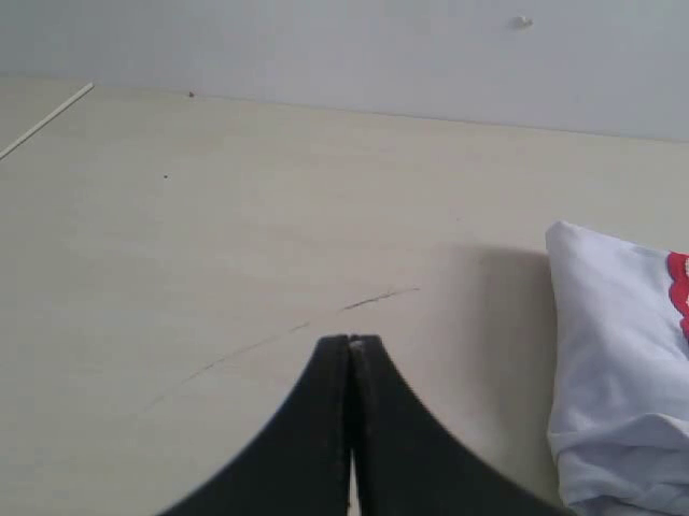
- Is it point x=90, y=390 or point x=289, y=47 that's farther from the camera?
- Point x=289, y=47
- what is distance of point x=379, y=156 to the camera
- 22.7 inches
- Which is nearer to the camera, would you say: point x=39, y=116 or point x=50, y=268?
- Point x=50, y=268
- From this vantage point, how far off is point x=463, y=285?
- 16.3 inches
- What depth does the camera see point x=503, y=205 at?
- 20.1 inches
